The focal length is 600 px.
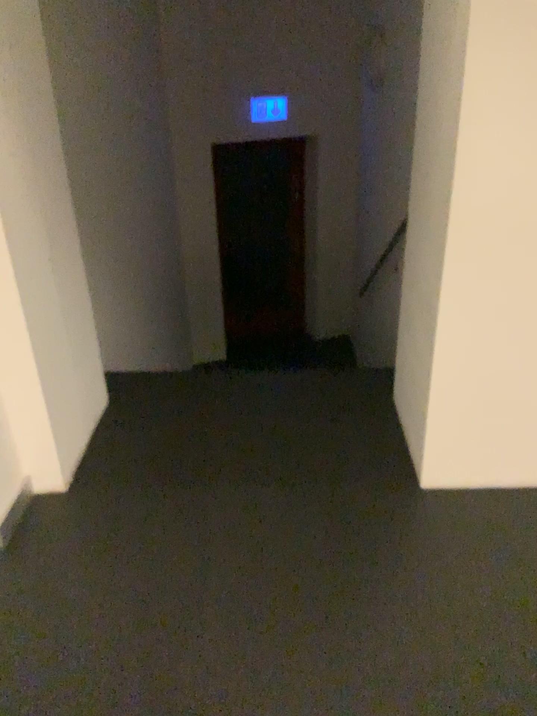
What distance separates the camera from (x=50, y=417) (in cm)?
199

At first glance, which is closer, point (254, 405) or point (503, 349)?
point (503, 349)

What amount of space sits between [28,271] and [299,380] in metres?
1.33

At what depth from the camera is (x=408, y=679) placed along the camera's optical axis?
1441 mm

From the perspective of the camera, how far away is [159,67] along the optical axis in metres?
4.70

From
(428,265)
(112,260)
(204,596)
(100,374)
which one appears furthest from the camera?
(112,260)

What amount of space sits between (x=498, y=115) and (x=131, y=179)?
2.86 m

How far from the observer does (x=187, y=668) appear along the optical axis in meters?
1.48

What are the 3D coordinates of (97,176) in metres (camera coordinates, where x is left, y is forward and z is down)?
(0.88, 3.12, -0.90)

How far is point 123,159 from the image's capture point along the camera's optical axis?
3697mm

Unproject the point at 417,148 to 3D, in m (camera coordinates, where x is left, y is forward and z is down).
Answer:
(-0.50, 2.02, -0.67)

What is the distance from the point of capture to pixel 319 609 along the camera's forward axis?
1.64 m

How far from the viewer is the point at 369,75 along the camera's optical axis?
450 cm

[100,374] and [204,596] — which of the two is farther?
[100,374]

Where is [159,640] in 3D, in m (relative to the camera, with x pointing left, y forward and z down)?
(0.28, 1.56, 0.75)

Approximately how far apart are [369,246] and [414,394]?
292cm

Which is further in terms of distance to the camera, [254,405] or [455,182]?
[254,405]

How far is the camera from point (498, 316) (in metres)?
1.77

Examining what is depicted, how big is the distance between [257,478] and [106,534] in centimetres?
54

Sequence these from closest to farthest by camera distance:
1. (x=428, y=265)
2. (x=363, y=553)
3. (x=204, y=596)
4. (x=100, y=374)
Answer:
(x=204, y=596)
(x=363, y=553)
(x=428, y=265)
(x=100, y=374)

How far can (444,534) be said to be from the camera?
6.15ft

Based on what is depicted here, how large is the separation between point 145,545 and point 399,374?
1147 mm

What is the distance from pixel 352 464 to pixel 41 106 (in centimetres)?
160
